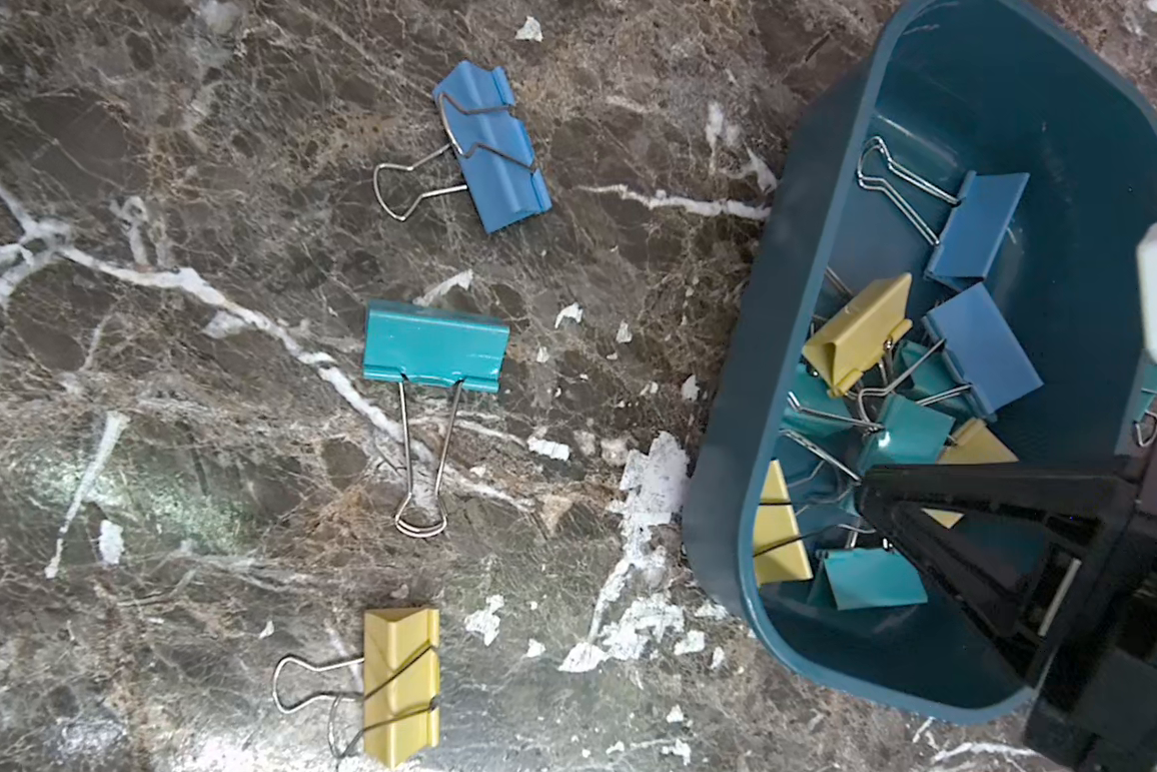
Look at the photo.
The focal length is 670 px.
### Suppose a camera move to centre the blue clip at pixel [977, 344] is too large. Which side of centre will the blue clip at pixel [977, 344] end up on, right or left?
left

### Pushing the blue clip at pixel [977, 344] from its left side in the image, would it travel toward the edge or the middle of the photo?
the edge

